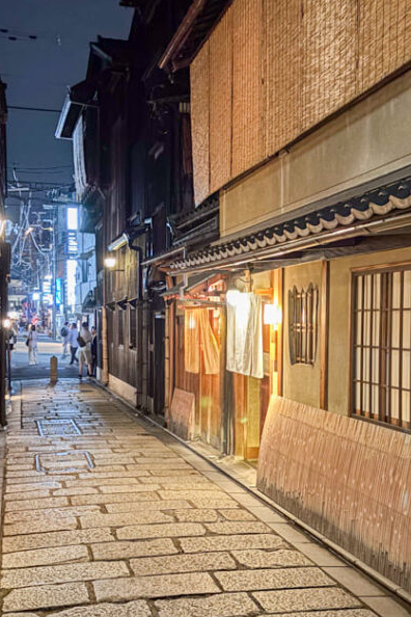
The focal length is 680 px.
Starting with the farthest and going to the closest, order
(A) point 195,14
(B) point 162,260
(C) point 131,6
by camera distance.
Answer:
1. (C) point 131,6
2. (B) point 162,260
3. (A) point 195,14

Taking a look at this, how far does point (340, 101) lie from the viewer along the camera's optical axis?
9760 millimetres

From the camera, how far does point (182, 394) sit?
20.0 meters

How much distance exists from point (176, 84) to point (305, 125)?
11686 millimetres

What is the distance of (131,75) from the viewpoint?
28.7m

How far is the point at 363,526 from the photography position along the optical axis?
8.55 m

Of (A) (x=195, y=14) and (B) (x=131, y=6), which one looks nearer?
(A) (x=195, y=14)

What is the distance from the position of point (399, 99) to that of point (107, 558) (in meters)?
7.00

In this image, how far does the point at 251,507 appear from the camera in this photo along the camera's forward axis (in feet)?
37.4

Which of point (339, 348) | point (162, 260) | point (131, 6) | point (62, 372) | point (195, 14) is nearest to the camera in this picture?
point (339, 348)

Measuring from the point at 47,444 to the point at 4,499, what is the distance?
5583 millimetres

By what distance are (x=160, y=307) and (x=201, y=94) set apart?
945 cm

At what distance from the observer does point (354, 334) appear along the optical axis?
31.9 feet

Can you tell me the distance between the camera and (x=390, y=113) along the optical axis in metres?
9.00

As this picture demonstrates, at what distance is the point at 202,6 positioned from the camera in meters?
14.5

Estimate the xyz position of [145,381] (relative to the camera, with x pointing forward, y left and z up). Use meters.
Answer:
(24.80, 2.19, -2.71)

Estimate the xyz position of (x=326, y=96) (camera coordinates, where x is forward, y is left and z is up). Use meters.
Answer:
(10.19, -1.78, 3.10)

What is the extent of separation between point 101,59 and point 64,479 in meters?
26.3

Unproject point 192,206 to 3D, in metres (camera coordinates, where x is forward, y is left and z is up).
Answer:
(21.54, 0.40, 3.17)

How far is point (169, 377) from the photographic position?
21822 millimetres

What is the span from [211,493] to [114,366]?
2114 centimetres

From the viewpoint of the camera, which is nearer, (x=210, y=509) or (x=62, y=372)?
(x=210, y=509)

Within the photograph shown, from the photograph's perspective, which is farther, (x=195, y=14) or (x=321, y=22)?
(x=195, y=14)
